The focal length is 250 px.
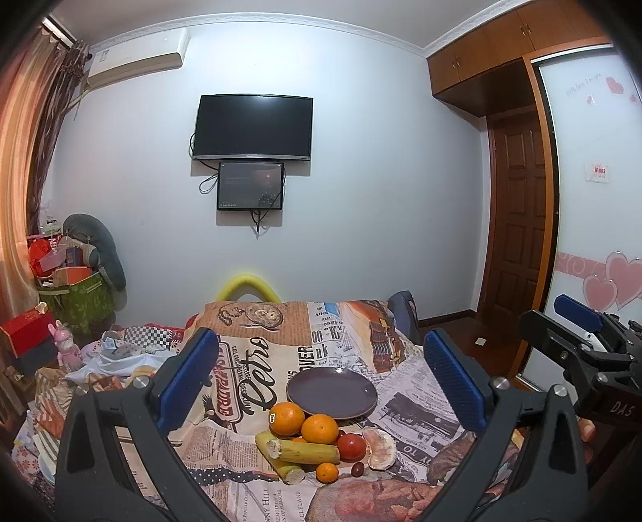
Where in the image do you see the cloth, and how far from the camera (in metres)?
[257, 361], 0.569 metres

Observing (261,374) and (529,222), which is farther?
(529,222)

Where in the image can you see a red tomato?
(351, 446)

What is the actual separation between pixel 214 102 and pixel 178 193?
61.3cm

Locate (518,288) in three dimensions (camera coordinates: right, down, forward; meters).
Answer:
(1.694, 0.258, 1.620)

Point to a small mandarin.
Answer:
(326,472)

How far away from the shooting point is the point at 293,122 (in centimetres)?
135.1

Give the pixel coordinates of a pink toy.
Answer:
(66, 349)

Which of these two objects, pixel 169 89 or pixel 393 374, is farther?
pixel 169 89

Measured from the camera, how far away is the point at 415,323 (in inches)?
64.22

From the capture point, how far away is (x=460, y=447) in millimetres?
294

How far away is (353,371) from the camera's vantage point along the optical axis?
1.825 ft

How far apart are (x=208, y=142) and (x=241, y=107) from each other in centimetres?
29.7

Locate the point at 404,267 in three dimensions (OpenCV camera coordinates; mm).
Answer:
(637, 63, 1830)

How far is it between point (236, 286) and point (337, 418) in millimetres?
1229

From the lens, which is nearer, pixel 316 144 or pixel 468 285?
pixel 316 144

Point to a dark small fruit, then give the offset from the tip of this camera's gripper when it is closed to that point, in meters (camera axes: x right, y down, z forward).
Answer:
(357,468), offset (0.055, 0.283, 0.141)

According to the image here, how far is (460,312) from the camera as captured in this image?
84.48 inches

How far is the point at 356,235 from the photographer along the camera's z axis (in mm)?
1668

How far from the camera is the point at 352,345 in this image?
68.4 centimetres

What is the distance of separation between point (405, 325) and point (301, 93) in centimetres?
172.7

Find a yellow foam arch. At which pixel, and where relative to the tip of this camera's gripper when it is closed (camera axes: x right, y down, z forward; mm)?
(247, 287), offset (-472, 147, 1383)

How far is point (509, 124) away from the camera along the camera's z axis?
1490 mm
